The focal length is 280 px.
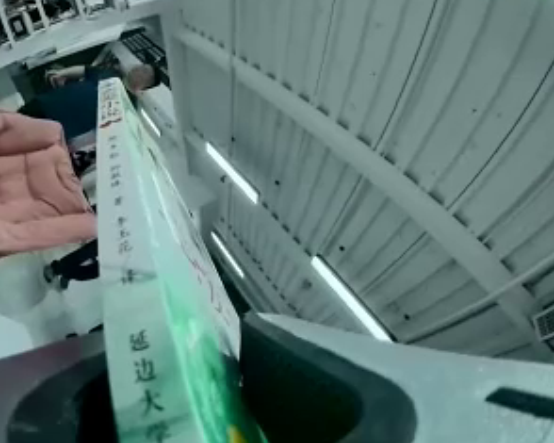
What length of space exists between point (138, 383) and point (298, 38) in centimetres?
274.9

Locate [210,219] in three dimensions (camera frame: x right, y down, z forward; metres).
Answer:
(-1.371, -0.023, 5.822)

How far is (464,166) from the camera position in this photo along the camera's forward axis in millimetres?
1827

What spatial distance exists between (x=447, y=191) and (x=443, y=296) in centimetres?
104.4

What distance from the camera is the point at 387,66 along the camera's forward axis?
1841mm

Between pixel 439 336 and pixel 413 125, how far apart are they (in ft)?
6.91

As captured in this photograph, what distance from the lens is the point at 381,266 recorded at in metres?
3.03

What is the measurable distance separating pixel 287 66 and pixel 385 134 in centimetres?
116.3

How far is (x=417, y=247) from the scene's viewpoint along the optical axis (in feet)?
8.28

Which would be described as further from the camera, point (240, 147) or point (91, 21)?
point (240, 147)

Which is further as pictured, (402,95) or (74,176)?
(402,95)

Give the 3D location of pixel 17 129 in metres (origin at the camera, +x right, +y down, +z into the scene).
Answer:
(-1.093, -0.372, 0.855)

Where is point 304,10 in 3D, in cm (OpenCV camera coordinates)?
(30.6, -172.2, 201.9)

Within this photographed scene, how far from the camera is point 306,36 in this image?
2185 millimetres

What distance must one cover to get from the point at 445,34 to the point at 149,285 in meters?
2.04

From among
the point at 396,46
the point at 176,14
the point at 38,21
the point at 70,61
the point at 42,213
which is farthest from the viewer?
the point at 70,61

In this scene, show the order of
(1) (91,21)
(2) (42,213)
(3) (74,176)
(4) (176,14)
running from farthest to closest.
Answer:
(4) (176,14) > (1) (91,21) > (3) (74,176) > (2) (42,213)

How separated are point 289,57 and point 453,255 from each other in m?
2.18

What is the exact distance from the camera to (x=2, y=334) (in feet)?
2.12

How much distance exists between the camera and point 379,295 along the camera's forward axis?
129.22 inches

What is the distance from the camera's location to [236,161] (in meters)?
4.53

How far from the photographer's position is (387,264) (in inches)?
115.98
